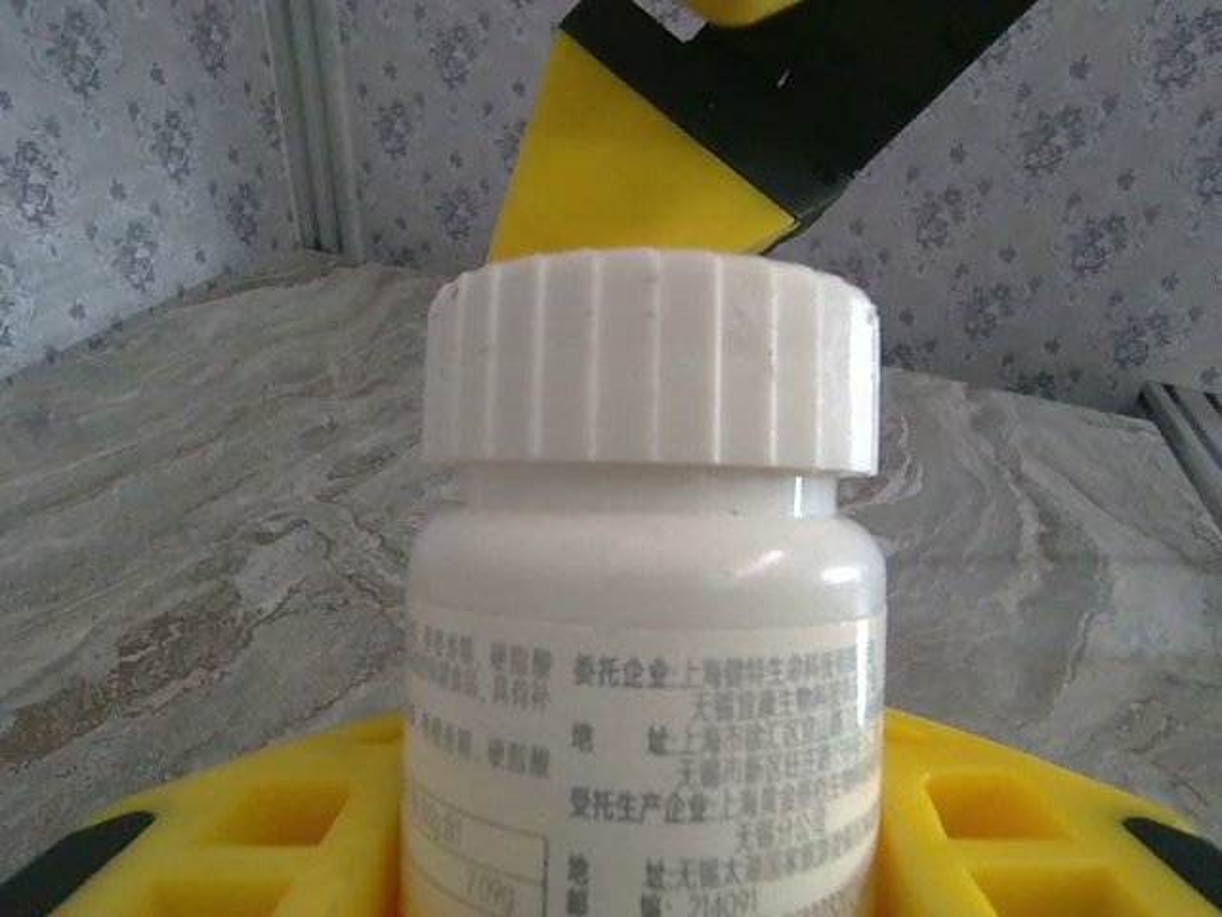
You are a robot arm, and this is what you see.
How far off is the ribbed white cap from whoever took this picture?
5.2 centimeters

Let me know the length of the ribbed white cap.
3.7 centimeters

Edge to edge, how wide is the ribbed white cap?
1.5 centimeters

